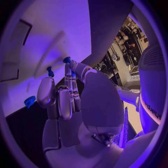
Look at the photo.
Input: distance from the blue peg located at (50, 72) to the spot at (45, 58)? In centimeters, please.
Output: approx. 3.1 cm
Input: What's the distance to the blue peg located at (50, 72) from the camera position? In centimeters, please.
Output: approx. 9.2 cm
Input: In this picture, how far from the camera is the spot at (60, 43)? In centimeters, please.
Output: approx. 6.8 cm
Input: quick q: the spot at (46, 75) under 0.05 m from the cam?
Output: no
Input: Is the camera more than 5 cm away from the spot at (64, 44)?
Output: yes
